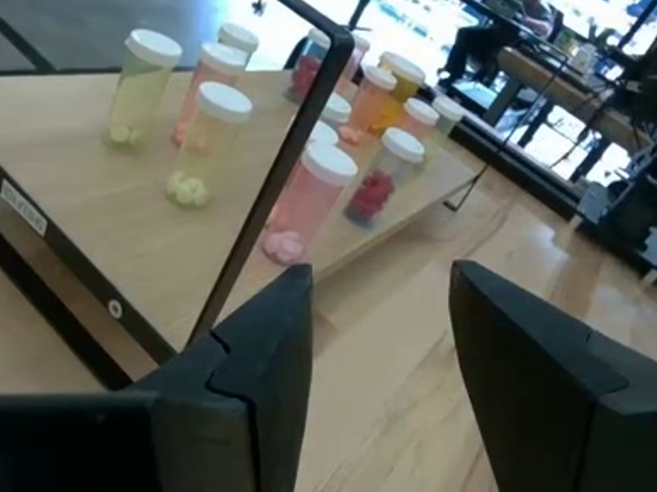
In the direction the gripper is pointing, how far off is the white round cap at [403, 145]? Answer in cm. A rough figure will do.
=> 24
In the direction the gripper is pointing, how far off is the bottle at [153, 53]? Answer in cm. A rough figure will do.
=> 19
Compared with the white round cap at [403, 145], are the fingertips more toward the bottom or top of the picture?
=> bottom
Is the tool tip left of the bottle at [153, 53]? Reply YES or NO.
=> NO
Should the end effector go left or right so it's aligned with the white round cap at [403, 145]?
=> right
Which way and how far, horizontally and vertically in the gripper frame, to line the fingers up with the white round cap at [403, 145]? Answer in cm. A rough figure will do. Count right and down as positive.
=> [3, 3]
